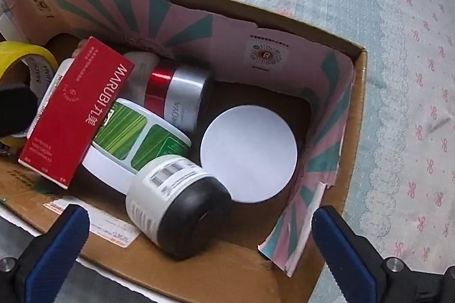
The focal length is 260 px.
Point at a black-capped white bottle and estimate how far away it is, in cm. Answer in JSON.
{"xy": [181, 199], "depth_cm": 14.0}
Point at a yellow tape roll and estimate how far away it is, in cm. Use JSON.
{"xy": [1, 58], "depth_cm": 16.5}
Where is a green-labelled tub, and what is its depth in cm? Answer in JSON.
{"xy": [134, 139], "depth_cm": 16.5}
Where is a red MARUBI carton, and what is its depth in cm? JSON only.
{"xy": [79, 114], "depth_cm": 16.6}
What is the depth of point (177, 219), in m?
0.137
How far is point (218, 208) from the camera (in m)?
0.147
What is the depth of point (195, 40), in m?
0.187
